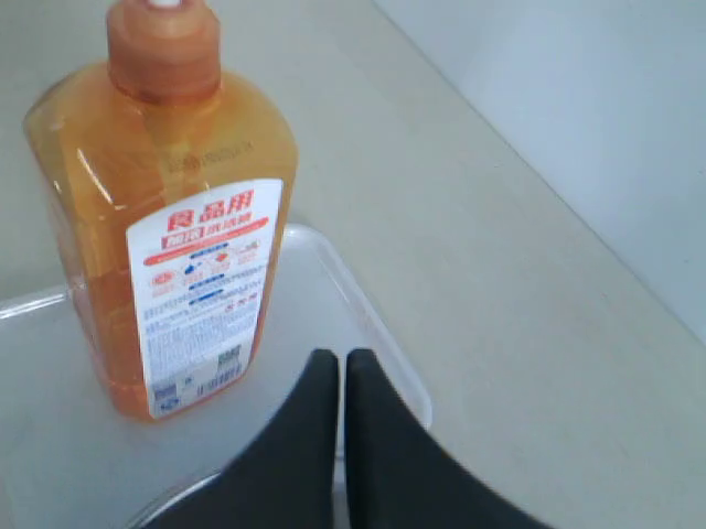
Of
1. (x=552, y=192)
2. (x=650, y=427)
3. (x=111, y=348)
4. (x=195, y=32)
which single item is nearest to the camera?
(x=195, y=32)

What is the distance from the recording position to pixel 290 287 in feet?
1.382

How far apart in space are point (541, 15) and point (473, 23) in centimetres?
9.2

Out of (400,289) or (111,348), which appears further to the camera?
(400,289)

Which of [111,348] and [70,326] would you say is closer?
[111,348]

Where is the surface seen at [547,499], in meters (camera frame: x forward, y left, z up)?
(0.366, -0.131, -0.173)

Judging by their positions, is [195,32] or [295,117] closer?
[195,32]

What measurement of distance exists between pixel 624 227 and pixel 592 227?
3.5 cm

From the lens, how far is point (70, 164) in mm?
177

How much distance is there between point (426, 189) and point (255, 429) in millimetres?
293

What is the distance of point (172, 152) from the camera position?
0.590 ft

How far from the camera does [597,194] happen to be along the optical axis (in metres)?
0.541

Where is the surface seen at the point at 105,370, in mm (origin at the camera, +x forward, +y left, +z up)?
(286, 128, -68)

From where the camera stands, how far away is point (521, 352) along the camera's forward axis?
1.443 ft

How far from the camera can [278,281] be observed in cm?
42.1

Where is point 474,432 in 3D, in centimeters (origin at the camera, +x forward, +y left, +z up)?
(38.3, -8.6, -13.4)

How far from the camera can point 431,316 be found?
439mm

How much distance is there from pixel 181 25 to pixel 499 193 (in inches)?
17.79

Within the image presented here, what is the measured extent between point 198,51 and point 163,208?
0.173 ft

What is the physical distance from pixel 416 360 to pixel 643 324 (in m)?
0.234

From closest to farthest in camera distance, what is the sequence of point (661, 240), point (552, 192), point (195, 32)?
point (195, 32) < point (661, 240) < point (552, 192)

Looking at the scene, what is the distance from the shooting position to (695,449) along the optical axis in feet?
1.388

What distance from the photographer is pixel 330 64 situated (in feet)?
2.115
